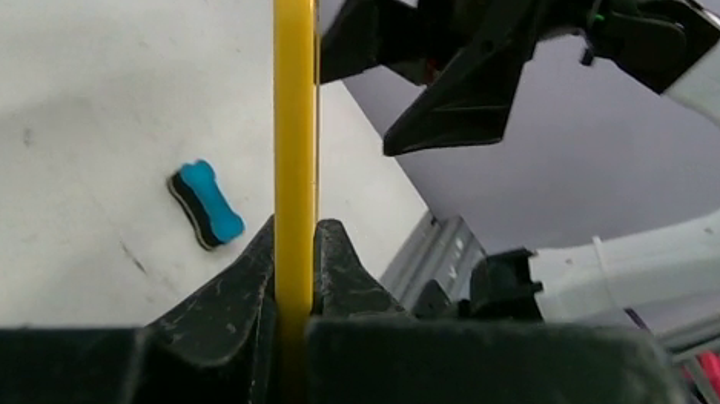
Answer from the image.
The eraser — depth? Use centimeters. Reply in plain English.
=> In camera coordinates, the eraser has a depth of 49 cm.
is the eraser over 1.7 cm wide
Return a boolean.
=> True
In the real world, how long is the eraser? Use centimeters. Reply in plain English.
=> Based on the photo, the length of the eraser is estimated at 7 cm.
